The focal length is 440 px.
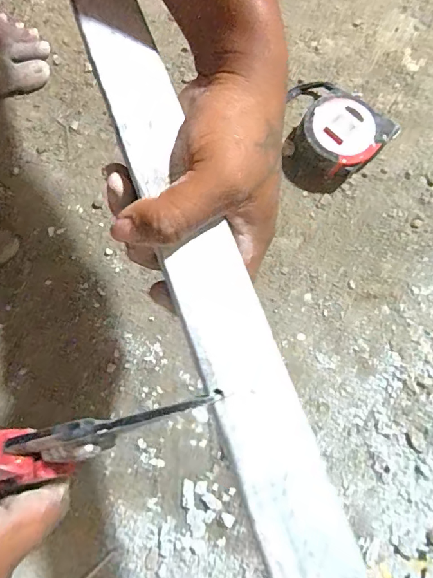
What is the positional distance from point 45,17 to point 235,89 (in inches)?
15.52

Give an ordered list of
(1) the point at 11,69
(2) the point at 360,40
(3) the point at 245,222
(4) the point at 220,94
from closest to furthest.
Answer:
(4) the point at 220,94
(3) the point at 245,222
(1) the point at 11,69
(2) the point at 360,40

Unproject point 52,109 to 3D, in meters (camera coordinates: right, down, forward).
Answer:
(-0.178, -0.197, 0.434)

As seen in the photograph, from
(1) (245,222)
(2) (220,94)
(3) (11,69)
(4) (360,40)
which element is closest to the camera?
(2) (220,94)

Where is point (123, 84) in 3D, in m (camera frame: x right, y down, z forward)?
(-0.047, -0.105, 0.203)

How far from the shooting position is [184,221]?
17.8 cm

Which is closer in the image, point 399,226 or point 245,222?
point 245,222

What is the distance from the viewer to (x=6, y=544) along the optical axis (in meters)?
0.215

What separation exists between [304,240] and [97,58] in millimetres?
280

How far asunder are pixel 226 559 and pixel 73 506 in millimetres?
133

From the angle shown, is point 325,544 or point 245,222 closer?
point 325,544

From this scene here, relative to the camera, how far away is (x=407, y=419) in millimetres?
430

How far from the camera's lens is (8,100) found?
42.9 cm

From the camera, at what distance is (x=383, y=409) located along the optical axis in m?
0.429

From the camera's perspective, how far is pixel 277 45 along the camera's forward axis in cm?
18.6

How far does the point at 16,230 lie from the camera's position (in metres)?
0.421

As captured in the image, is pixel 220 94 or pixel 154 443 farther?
pixel 154 443

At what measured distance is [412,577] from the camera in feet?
1.372

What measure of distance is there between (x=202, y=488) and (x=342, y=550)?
243 mm

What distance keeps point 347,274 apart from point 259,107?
0.903 feet

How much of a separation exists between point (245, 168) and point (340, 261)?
0.906ft

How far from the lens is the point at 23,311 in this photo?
0.418 m

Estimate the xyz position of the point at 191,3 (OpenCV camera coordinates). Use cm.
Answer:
(-1.2, -14.0, 19.1)
